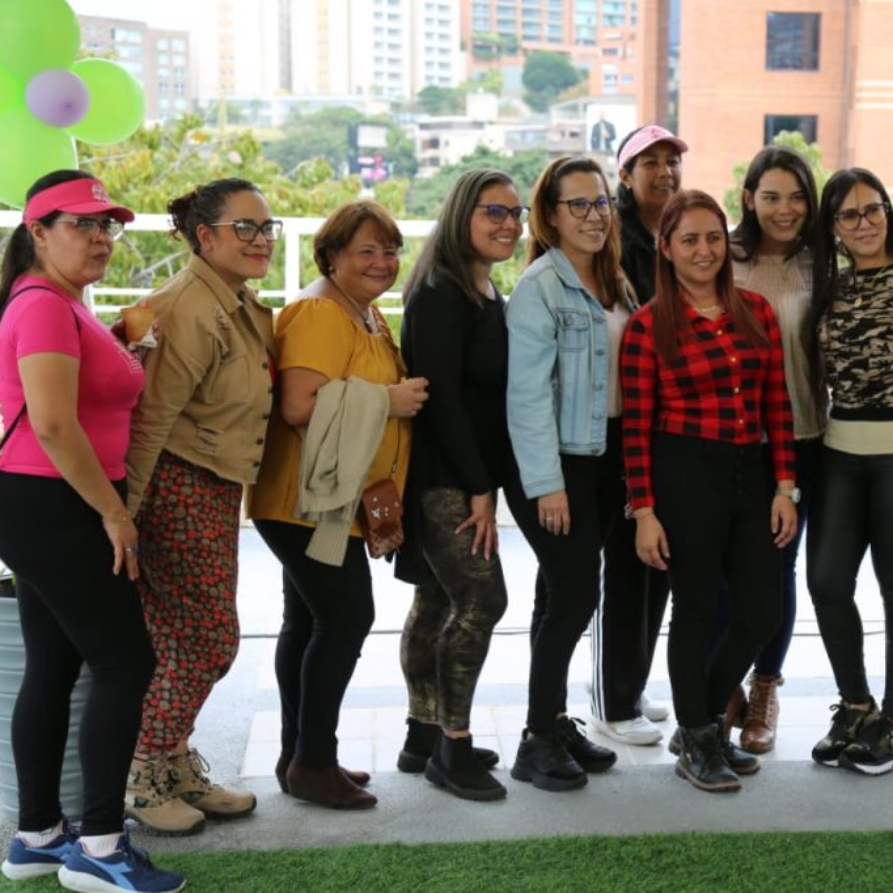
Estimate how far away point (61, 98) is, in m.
3.86
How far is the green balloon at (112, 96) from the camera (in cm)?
394.1
